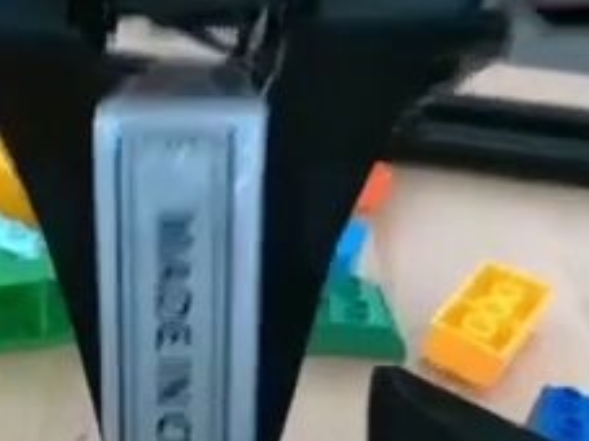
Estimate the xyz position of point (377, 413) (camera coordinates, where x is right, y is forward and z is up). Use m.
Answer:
(0.010, 0.106, -0.024)

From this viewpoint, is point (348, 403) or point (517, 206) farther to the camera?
point (517, 206)

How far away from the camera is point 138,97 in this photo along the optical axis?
0.107 metres

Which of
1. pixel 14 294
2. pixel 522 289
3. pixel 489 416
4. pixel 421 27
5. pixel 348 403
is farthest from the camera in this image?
pixel 522 289

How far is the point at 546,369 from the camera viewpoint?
389 mm

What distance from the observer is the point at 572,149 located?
0.545 meters

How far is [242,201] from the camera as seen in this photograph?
10.7 centimetres

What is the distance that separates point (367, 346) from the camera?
0.367m

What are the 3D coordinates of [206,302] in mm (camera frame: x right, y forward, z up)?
(-12, 110, -11)

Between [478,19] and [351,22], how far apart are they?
16mm

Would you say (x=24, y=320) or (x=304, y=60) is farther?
(x=24, y=320)

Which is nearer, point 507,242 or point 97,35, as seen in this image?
point 97,35

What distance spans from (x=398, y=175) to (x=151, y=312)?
1.358 feet

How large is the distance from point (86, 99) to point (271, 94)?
1.03 inches

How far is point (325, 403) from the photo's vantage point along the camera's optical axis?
34.3cm

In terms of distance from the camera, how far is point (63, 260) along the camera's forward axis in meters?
0.125

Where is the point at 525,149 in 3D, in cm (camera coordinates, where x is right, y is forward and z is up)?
(12.9, 53.2, 4.1)

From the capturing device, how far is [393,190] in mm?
499

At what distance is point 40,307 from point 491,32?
0.250 m

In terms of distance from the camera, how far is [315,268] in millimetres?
128

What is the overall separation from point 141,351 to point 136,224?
1.8 centimetres

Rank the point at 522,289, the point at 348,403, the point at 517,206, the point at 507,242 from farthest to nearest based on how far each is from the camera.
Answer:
the point at 517,206
the point at 507,242
the point at 522,289
the point at 348,403

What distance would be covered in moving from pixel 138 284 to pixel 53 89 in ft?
0.103
